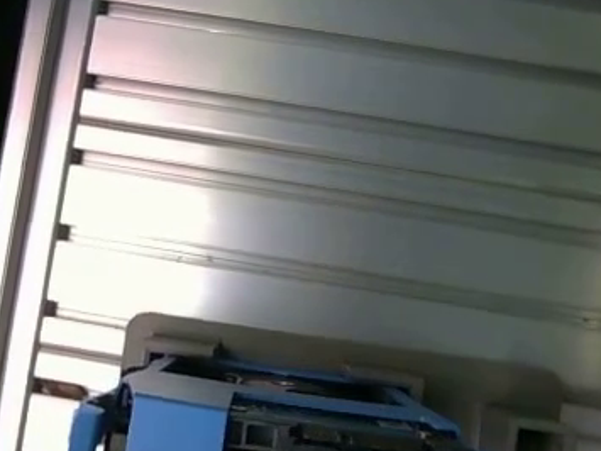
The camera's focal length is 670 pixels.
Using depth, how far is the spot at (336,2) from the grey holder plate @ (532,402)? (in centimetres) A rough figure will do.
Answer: 22 centimetres
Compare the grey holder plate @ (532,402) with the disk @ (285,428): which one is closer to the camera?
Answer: the disk
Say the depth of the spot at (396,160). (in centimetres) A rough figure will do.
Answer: 35 centimetres
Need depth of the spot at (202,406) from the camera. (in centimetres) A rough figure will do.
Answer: 18 centimetres
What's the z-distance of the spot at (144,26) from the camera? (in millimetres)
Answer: 347 millimetres
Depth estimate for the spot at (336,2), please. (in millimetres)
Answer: 354 millimetres
